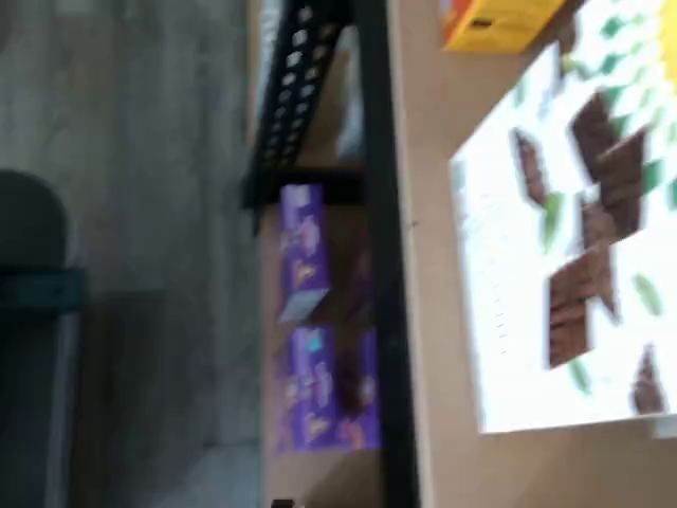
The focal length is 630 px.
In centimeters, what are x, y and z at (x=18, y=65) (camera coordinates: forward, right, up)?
(105.7, -54.2, 33.0)

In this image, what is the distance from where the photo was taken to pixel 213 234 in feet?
3.445

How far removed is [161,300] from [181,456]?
0.238 m

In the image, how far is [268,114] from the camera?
2.557 ft

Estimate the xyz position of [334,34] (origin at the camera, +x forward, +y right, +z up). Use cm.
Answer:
(63.0, -1.3, 22.7)

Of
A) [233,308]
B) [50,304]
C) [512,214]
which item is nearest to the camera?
[512,214]

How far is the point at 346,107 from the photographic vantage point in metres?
0.972

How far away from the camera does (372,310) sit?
37.3 centimetres

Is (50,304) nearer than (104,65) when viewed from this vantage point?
Yes

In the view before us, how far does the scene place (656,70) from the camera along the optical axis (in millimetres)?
191

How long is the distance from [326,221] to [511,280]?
0.765 m

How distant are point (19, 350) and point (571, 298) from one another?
575 mm

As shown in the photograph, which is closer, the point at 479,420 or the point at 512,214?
the point at 512,214

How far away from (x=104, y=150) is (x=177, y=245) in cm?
19.8

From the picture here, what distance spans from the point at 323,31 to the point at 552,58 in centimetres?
43.3

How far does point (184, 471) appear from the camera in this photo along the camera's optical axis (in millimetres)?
935

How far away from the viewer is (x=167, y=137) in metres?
1.081

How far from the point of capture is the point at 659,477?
0.318 metres

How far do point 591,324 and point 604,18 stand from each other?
0.338 feet

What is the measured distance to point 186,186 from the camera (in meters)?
1.063

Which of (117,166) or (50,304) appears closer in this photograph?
(50,304)

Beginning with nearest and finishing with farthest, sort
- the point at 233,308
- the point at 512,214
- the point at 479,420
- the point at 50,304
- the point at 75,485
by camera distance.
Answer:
the point at 512,214 → the point at 479,420 → the point at 50,304 → the point at 75,485 → the point at 233,308

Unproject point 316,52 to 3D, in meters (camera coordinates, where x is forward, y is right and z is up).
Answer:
(0.673, -0.032, 0.224)
